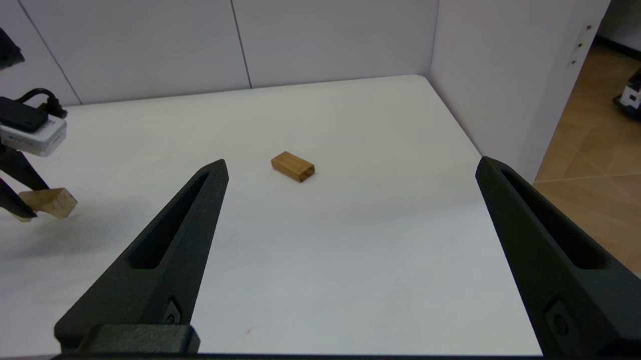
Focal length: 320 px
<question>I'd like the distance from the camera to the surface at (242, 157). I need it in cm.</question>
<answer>48.4 cm or so.</answer>
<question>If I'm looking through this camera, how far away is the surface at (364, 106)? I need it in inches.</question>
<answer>I'd estimate 22.8 in.</answer>
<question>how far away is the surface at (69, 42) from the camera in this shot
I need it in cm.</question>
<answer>It's 60.6 cm away.</answer>
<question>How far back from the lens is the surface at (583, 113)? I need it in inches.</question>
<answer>Looks like 81.5 in.</answer>
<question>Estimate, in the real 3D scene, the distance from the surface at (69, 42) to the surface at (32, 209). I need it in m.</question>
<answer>~0.409 m</answer>
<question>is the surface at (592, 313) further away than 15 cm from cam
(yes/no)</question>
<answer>No.</answer>
